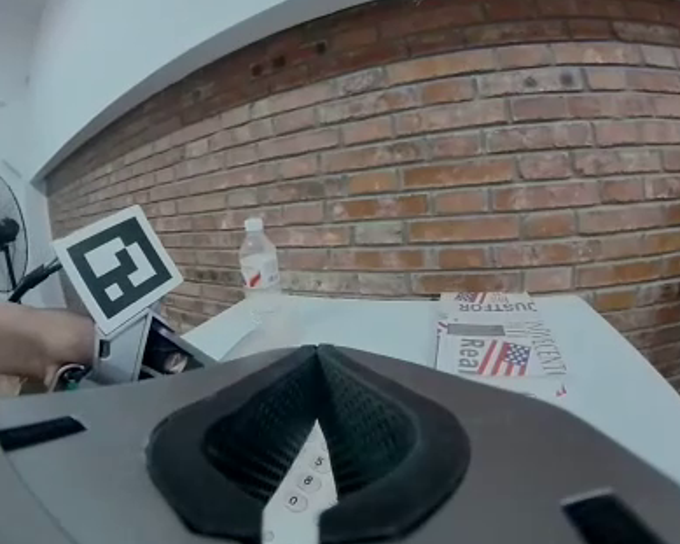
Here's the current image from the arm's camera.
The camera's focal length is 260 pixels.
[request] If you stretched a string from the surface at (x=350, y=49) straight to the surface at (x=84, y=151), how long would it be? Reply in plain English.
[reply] The Euclidean distance from the surface at (x=350, y=49) to the surface at (x=84, y=151) measures 151.1cm.
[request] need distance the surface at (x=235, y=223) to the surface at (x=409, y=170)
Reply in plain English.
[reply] The distance separating the surface at (x=235, y=223) and the surface at (x=409, y=170) is roughly 50.0cm.
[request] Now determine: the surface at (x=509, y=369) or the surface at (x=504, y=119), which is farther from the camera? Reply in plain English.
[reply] Seen from the camera, of the surface at (x=509, y=369) and the surface at (x=504, y=119) the further one is the surface at (x=504, y=119).
